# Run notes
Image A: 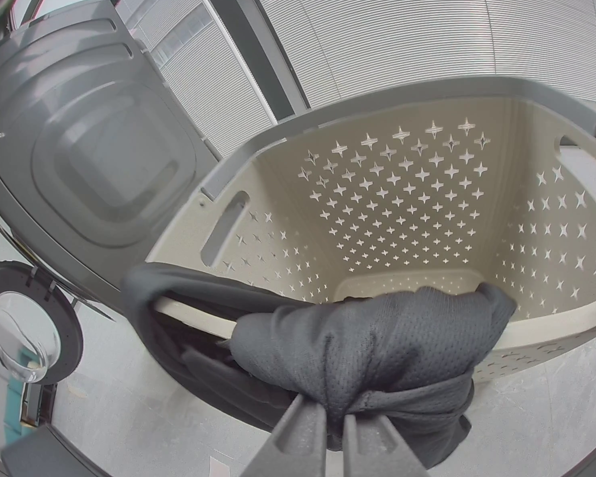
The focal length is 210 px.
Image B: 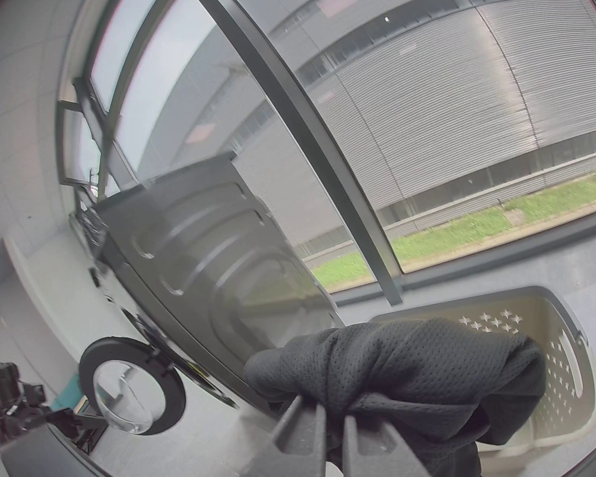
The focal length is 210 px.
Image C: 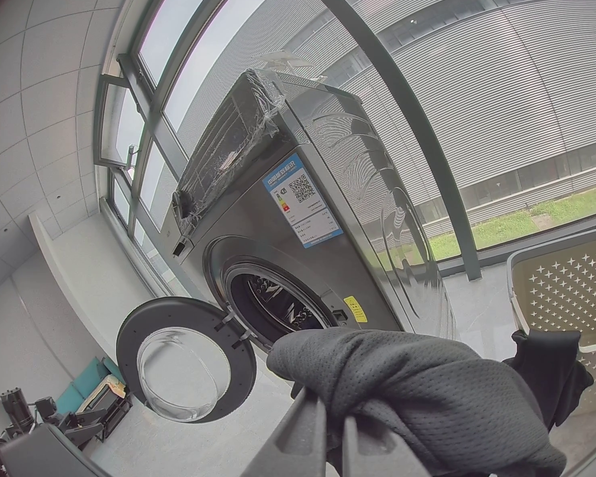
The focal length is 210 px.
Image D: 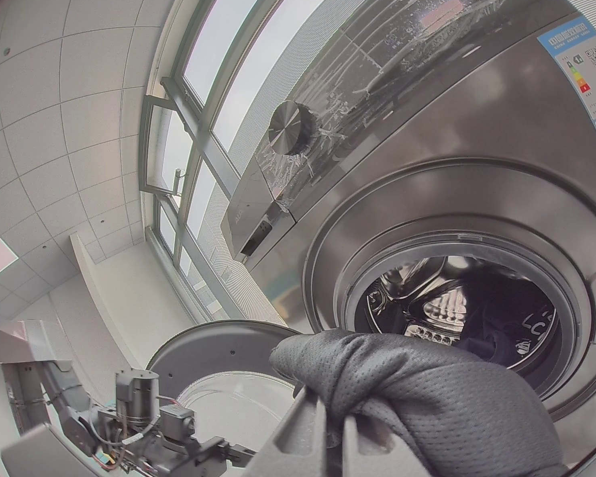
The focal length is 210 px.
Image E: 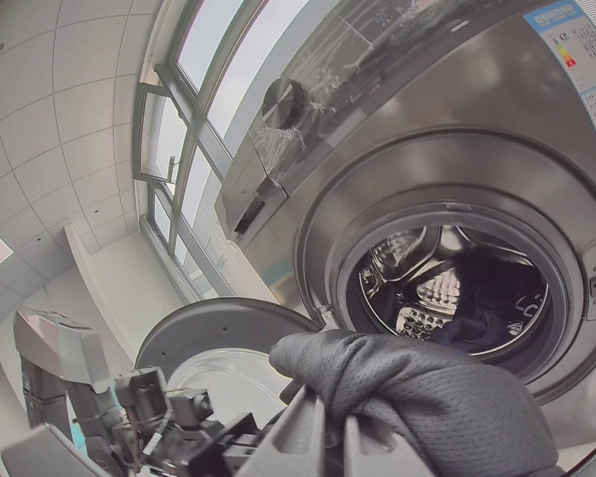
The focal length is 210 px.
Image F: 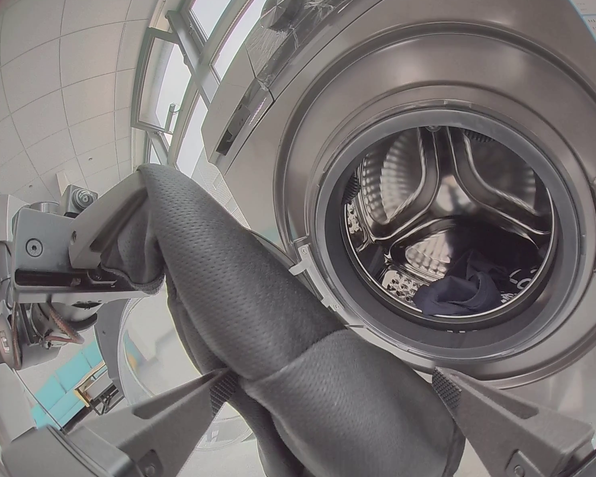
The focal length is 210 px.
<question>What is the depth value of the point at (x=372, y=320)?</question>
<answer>300mm.</answer>
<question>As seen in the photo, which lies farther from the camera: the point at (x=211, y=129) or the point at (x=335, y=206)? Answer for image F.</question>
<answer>The point at (x=211, y=129).</answer>
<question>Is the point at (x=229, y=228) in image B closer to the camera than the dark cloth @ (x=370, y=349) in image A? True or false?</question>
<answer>False.</answer>
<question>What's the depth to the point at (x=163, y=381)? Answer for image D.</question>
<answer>286mm.</answer>
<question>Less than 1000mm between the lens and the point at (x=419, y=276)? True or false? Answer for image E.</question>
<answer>True.</answer>
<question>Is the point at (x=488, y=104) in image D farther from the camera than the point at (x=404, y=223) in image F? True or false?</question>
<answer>False.</answer>
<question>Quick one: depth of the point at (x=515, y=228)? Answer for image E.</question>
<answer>123mm.</answer>
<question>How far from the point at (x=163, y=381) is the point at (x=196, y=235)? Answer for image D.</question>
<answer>2572mm.</answer>
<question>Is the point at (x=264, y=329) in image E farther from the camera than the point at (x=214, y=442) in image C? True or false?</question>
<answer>False.</answer>
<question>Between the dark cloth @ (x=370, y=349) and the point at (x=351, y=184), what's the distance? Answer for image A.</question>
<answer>263mm.</answer>
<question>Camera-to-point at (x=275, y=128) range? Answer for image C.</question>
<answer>226mm.</answer>
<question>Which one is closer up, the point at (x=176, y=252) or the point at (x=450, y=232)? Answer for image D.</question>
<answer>The point at (x=450, y=232).</answer>
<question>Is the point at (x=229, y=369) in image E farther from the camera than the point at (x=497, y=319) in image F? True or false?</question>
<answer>True.</answer>
